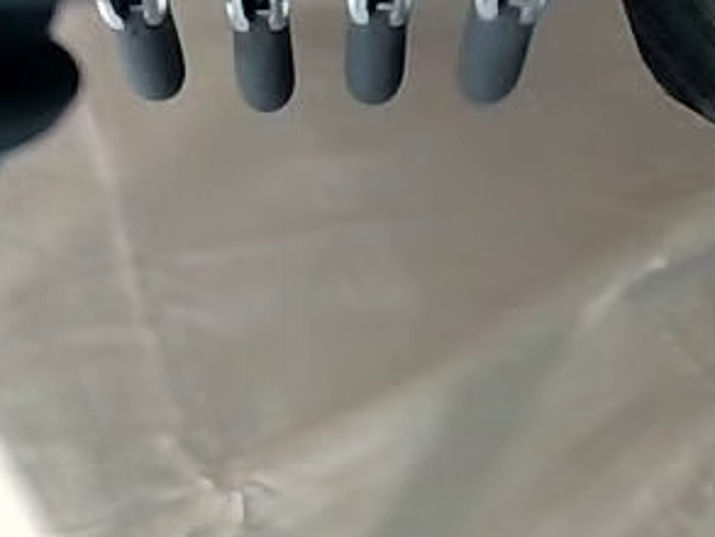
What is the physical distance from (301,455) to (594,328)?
0.17 m

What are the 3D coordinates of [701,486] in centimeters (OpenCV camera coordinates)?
(16.1, 10.2, 38.8)

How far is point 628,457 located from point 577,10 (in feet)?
1.02

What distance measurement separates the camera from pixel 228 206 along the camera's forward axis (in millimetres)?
322

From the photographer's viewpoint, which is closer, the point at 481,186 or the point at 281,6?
the point at 281,6

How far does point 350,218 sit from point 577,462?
14.6 cm

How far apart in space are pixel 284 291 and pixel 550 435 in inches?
5.31

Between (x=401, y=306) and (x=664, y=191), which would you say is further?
(x=664, y=191)

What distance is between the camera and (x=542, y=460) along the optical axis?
1.133 feet

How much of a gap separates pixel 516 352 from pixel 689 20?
458mm

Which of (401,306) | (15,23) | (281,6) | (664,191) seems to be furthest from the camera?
(664,191)

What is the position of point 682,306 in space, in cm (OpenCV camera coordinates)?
(17.4, 2.0, 43.9)

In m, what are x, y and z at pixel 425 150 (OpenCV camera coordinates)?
(0.035, -0.061, 0.397)

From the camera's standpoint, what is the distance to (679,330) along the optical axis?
429mm

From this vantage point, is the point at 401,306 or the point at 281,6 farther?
the point at 401,306

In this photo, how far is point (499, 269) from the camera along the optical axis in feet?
1.24

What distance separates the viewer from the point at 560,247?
408 mm

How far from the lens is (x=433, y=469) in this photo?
31.5cm

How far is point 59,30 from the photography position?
31.2 cm

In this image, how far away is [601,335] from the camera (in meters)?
0.39

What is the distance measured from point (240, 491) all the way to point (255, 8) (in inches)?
7.28

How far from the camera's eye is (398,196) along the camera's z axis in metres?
0.37

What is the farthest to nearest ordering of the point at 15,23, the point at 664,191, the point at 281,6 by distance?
the point at 664,191, the point at 281,6, the point at 15,23
